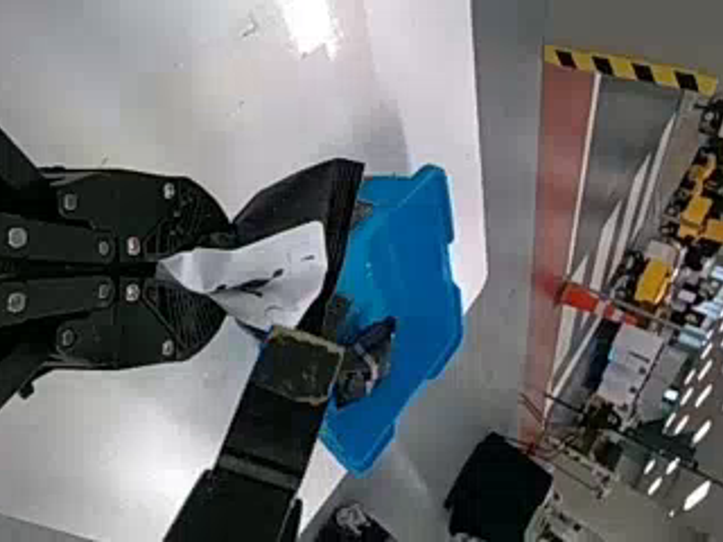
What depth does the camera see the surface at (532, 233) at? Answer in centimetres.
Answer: Depth: 334.3 centimetres.
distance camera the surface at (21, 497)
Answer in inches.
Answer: I'd say 13.2 inches.
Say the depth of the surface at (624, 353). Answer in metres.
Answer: It's roughly 6.592 metres from the lens.
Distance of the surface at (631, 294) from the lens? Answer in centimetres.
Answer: Approximately 716.0 centimetres.
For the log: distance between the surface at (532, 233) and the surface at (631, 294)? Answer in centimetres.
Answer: ~482.0 centimetres
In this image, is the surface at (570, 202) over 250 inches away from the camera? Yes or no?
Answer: no
